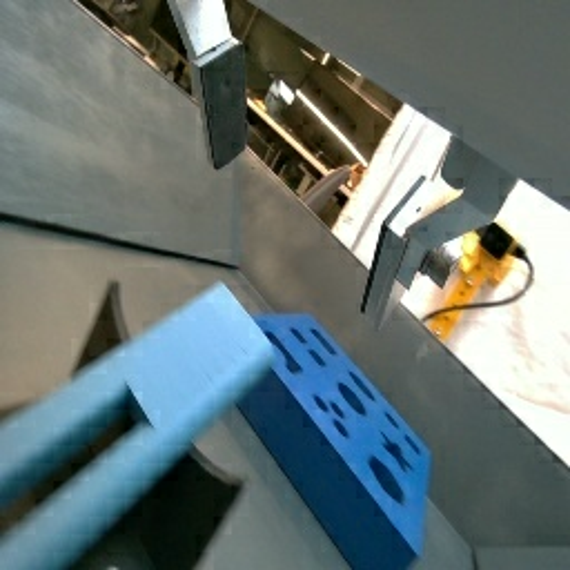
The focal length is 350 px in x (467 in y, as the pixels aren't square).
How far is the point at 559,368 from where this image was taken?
1.782 feet

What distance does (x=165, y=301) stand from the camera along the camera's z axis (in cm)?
40.0

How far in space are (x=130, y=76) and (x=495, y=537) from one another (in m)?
0.679

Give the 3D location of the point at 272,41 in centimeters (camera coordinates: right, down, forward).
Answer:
(-5.8, -190.4, 359.3)

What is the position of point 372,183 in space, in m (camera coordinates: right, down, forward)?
(0.174, -0.140, 0.638)

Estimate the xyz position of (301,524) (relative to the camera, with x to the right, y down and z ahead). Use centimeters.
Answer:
(2.0, 15.3, 29.4)

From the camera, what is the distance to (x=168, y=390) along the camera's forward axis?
6.78 inches

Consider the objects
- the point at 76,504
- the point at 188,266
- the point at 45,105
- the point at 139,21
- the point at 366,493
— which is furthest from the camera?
the point at 139,21

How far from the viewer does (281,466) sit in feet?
1.073

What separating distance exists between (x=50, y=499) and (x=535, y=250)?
0.679m

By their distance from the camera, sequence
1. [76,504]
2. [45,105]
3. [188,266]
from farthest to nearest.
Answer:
[188,266] → [45,105] → [76,504]

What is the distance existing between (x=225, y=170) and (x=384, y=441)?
17.66 inches

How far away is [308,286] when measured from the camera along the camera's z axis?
61.1 cm

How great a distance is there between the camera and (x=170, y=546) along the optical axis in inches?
7.10

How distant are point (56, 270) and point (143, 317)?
0.083 meters

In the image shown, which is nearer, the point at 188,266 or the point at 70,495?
the point at 70,495

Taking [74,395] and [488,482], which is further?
[488,482]

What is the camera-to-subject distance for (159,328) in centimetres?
19.1

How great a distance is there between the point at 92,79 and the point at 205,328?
0.336 metres

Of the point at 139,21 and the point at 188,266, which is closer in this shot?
the point at 188,266

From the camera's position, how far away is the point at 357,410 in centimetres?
43.3

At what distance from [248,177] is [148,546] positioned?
1.838 feet

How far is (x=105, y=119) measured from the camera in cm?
41.3
